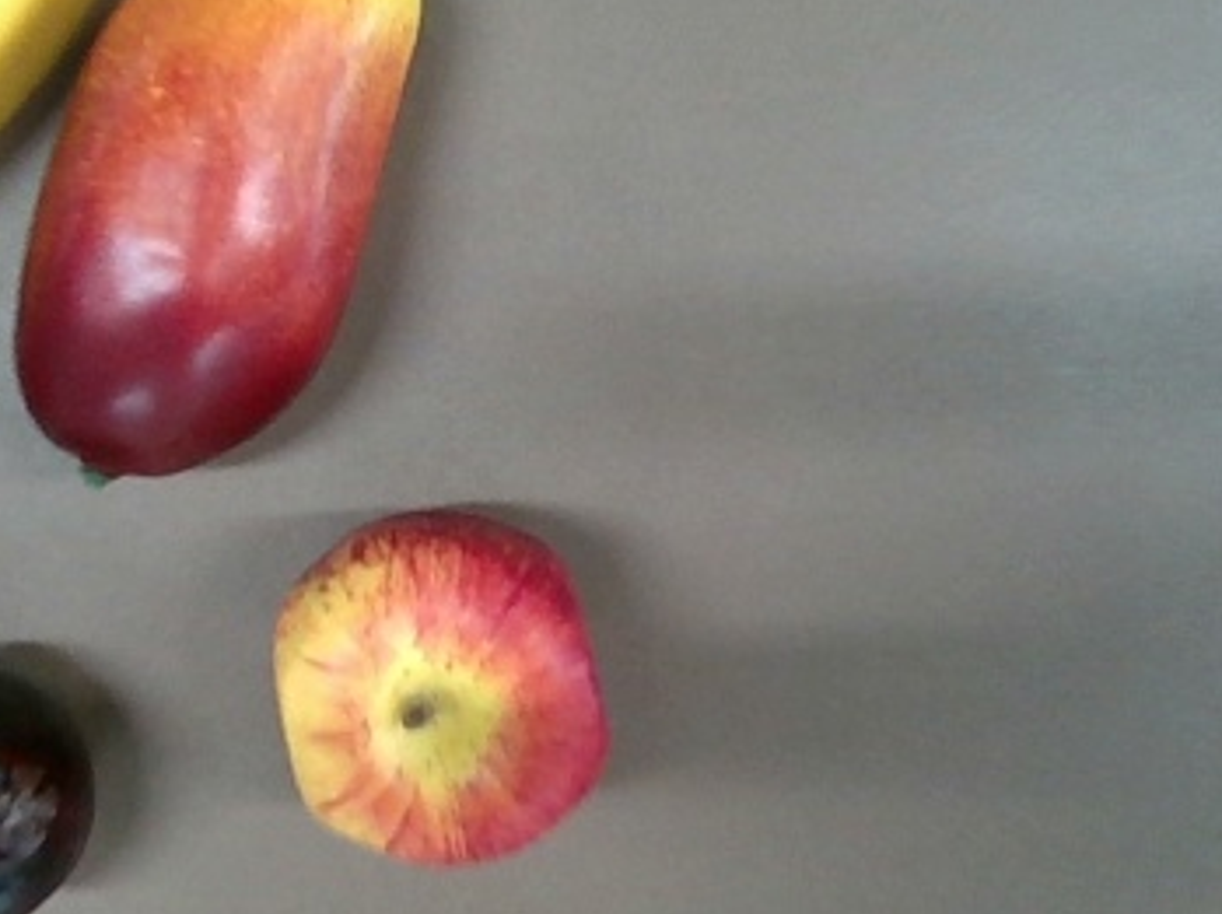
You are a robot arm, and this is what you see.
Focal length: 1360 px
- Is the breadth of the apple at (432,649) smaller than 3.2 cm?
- No.
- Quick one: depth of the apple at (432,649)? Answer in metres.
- Approximately 0.258 m.
